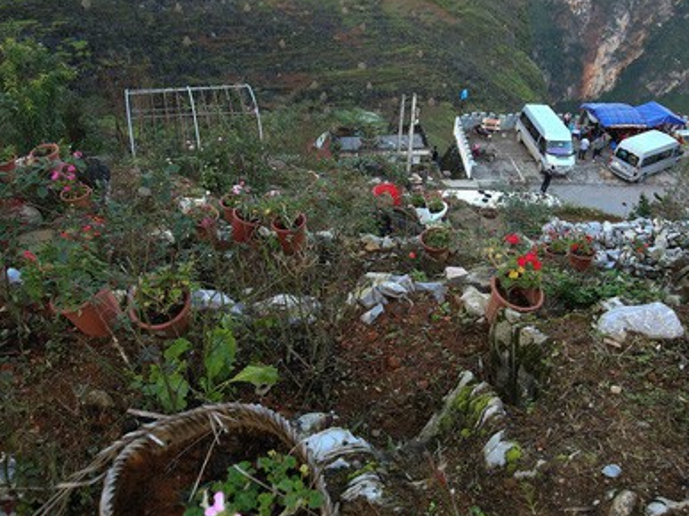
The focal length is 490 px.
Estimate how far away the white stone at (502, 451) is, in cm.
232.1
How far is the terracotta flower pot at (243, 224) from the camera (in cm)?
470.3
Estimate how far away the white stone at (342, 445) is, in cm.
243.4
